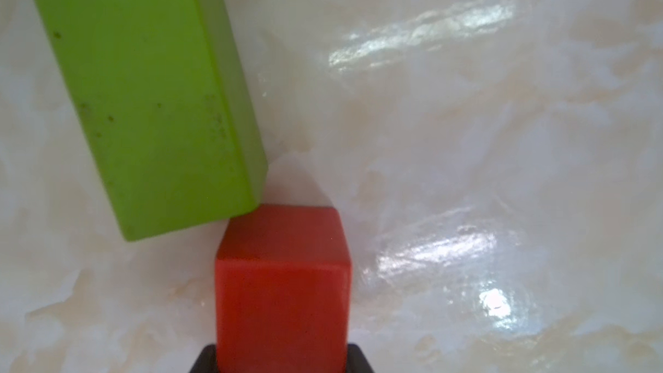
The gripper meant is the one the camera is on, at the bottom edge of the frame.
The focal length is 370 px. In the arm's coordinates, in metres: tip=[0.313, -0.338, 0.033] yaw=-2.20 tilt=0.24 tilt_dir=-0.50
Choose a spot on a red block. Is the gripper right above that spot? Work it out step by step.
Red block: pixel (283, 281)
Spot straight below the gripper: (281, 361)
Offset right in the picture ≈ 0.001 m
Offset up in the picture ≈ 0.029 m
Picture right, in the arm's axes = (cos(yaw), sin(yaw)) = (cos(-2.20), sin(-2.20)) = (-0.589, -0.808)
Picture up, in the arm's axes = (-sin(yaw), cos(yaw)) = (0.808, -0.589)
Move = offset right × picture right + offset up × picture up = 0.001 × (-0.589, -0.808) + 0.029 × (0.808, -0.589) = (0.023, -0.018) m
New position = tip + move = (0.313, -0.338) + (0.023, -0.018) = (0.336, -0.356) m
Distance to move = √(0.023² + (-0.018)²) = 0.029 m
Lined up (within 0.02 m)? 0.029 ≥ 0.02, so no
